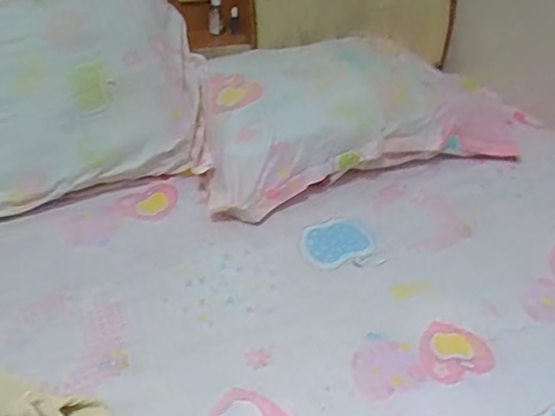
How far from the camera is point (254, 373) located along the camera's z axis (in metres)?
0.711

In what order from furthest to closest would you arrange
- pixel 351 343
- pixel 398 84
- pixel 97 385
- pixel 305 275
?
pixel 398 84 > pixel 305 275 > pixel 351 343 > pixel 97 385

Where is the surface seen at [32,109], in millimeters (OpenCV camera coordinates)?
(-389, -157, 878)

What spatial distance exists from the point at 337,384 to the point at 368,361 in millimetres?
61

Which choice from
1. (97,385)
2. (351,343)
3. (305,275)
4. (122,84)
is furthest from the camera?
(122,84)

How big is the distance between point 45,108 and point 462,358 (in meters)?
0.736

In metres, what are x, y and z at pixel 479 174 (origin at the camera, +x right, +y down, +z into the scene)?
(0.417, -0.069, 1.141)

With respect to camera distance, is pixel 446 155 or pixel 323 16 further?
pixel 323 16

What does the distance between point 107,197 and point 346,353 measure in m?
0.494

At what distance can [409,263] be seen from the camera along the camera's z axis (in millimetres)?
894

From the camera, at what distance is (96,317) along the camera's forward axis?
74.7 cm

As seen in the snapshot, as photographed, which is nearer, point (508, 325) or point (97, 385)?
point (97, 385)

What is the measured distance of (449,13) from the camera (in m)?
1.534

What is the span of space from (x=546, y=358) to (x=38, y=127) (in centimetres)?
83.5

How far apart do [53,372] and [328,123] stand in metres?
0.614

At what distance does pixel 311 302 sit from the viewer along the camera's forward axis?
810mm

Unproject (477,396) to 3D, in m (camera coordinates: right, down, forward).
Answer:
(0.257, 0.243, 0.709)

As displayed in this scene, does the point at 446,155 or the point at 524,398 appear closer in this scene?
the point at 524,398

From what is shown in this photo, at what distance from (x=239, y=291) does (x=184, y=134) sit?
1.228ft

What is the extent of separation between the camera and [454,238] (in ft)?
3.143

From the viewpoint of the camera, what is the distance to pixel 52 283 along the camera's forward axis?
2.584 feet

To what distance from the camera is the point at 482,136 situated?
116.3 centimetres

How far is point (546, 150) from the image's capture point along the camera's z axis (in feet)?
4.051
